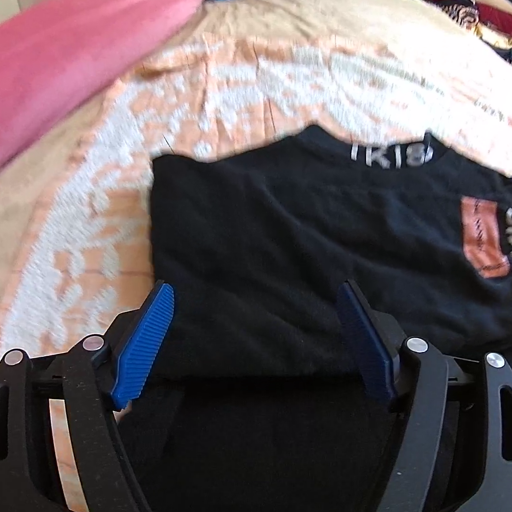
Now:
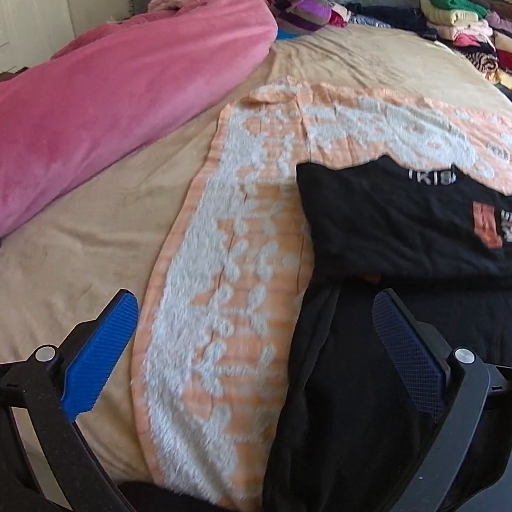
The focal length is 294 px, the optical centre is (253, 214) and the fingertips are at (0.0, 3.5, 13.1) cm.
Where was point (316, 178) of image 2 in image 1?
[168, 179]
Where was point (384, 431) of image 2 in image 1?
out of view
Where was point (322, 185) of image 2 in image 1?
[177, 191]
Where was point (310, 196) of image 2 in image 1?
[155, 213]
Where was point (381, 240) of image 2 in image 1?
[270, 292]
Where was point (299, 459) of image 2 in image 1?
out of view
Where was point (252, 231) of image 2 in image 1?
[89, 269]
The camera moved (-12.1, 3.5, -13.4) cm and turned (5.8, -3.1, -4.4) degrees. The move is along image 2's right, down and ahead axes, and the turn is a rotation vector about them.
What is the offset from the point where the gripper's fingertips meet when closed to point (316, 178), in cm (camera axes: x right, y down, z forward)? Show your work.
In image 1: (168, 179)
Lens distortion: small
Without the rotation = (168, 179) rotated by (-5.8, 3.1, 4.4) degrees = (187, 204)
Parallax in x = 187 - 316 = -129 px
Pixels from centre = 187 - 253 = -66 px
Depth = (focal length · move right - pixels from centre · move ahead) / parallax = (294 · (-12.1) - (-66) · (-13.4)) / (-129) = (-3557.4 - 884.4) / (-129) = -4441.8 / (-129) = 34.4 cm
Right of the camera ≈ 7.5 cm
Down from the camera ≈ -4.3 cm
From the fingertips = (right, down, depth) - fingertips = (7.5, -4.3, 34.4) - (0.0, 3.5, 13.1) = (7.5, -7.8, 21.3) cm
If I closed now, would that point be between the fingertips? no
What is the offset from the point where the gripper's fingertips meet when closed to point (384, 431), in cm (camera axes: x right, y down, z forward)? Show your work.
In image 1: out of view, so can't triangulate
Depth by eye ≈ 17.3 cm
Right of the camera ≈ 10.7 cm
Down from the camera ≈ 17.7 cm
From the fingertips = (right, down, depth) - fingertips = (10.7, 17.7, 17.3) - (0.0, 3.5, 13.1) = (10.7, 14.2, 4.2) cm
If I closed now, would that point be between the fingertips? no
